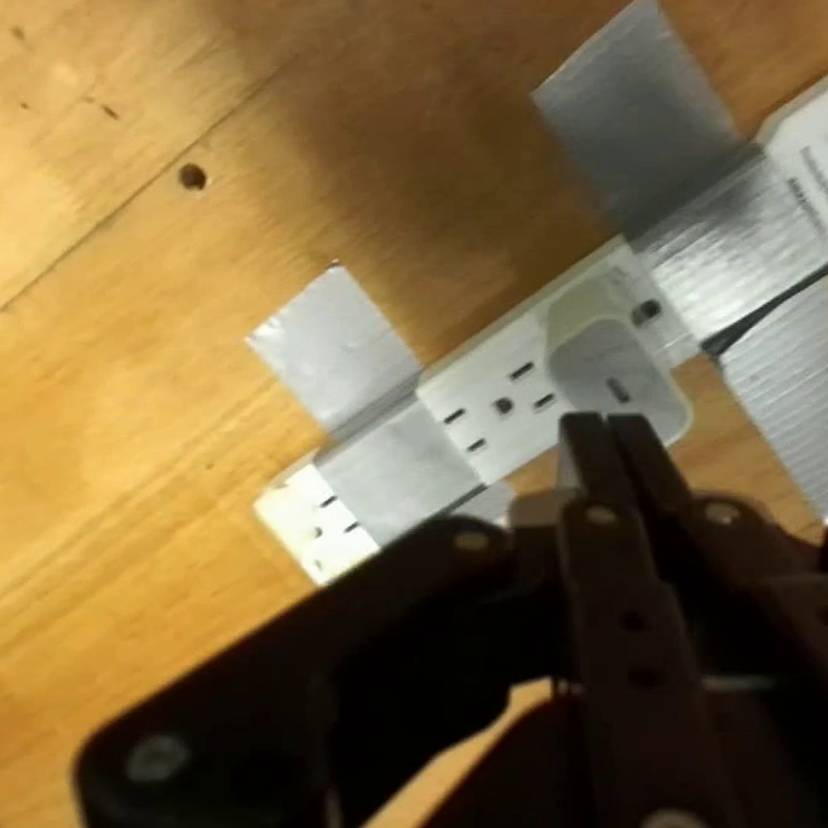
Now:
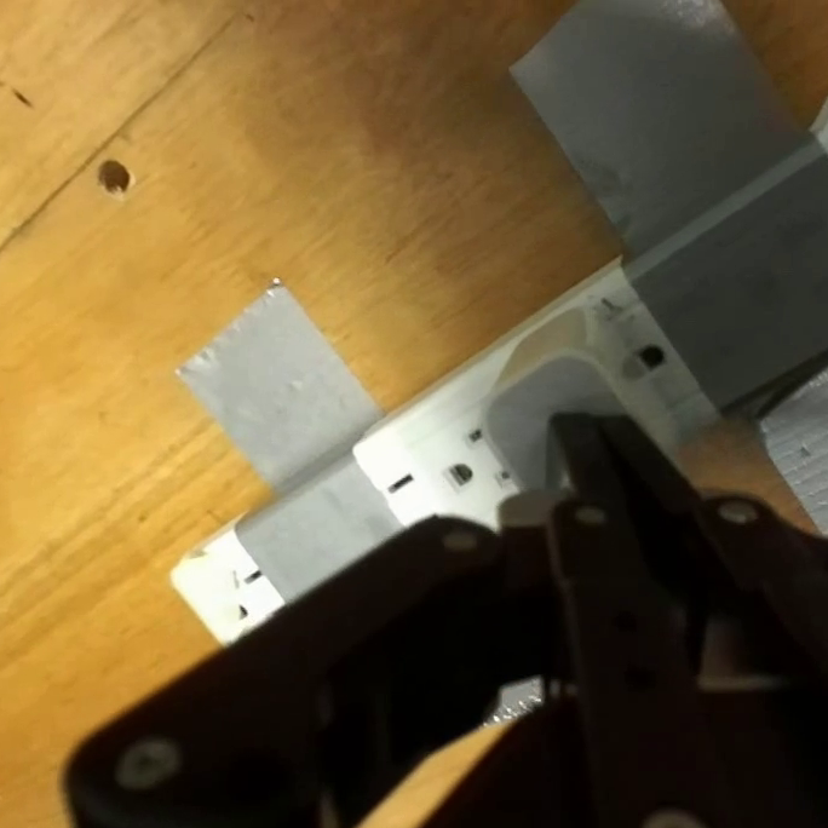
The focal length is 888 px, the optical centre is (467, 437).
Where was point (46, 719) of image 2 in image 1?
[110, 652]
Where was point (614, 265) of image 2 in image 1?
[619, 241]
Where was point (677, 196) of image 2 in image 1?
[657, 189]
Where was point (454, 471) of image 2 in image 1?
[497, 404]
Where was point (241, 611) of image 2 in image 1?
[317, 531]
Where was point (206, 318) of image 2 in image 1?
[272, 294]
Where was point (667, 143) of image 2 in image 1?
[650, 150]
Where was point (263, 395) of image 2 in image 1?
[320, 355]
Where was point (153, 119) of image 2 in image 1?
[229, 131]
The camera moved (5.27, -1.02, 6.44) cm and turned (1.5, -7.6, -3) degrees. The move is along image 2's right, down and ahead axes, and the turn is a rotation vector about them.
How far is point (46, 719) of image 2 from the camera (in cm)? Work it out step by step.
In image 1: (110, 652)
Lens distortion: small
Corrected for the turn = (110, 652) rotated by (-1.5, 7.6, 3) degrees = (228, 652)
Disparity in x = 228 - 46 = 182 px
Pixels from centre = 228 - 467 = -239 px
Depth = (focal length · move right - pixels from centre · move ahead) / disparity = (888 · 5.27 - (-239) · 6.44) / 182 = (4679.76 - (-1539.16)) / 182 = 6218.92 / 182 = 34.2 cm
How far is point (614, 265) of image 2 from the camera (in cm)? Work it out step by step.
In image 1: (619, 241)
Lens distortion: small
Corrected for the turn = (619, 241) rotated by (-1.5, 7.6, 3) degrees = (752, 271)
Disparity in x = 752 - 614 = 138 px
Pixels from centre = 752 - 467 = 285 px
Depth = (focal length · move right - pixels from centre · move ahead) / disparity = (888 · 5.27 - 285 · 6.44) / 138 = (4679.76 - 1835.4) / 138 = 2844.36 / 138 = 20.6 cm
